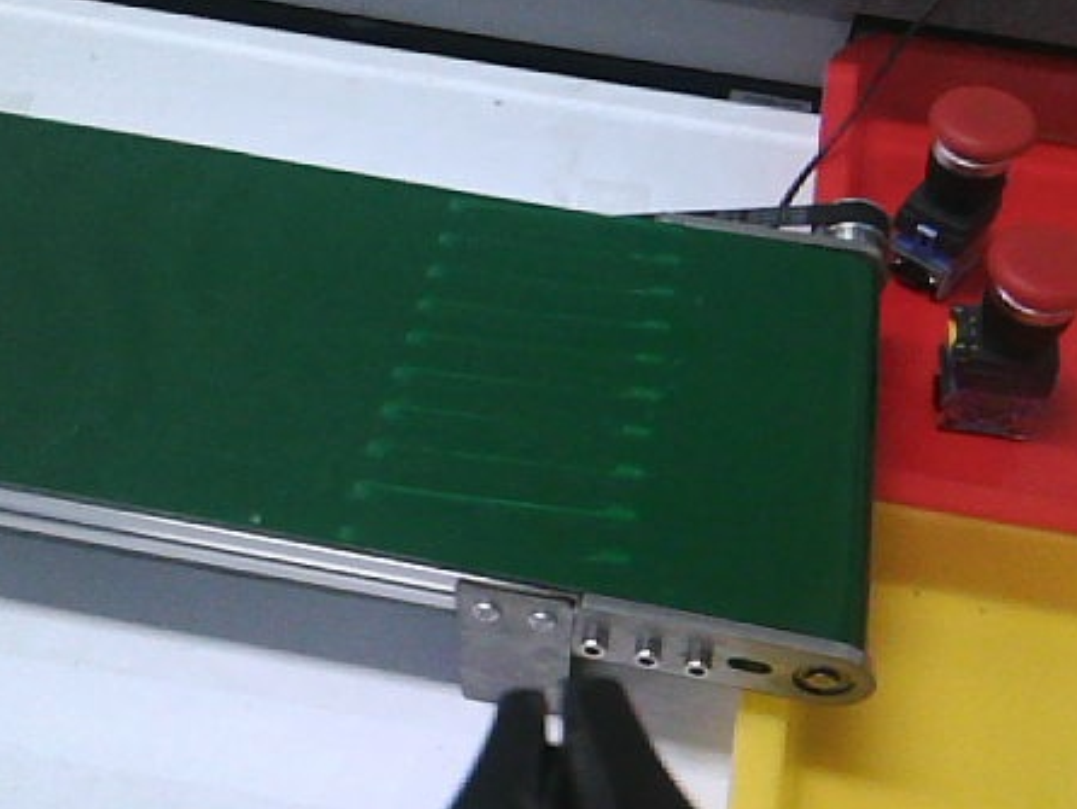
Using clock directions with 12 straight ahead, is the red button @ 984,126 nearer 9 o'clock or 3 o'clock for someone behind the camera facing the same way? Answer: 3 o'clock
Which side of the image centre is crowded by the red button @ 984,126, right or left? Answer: right
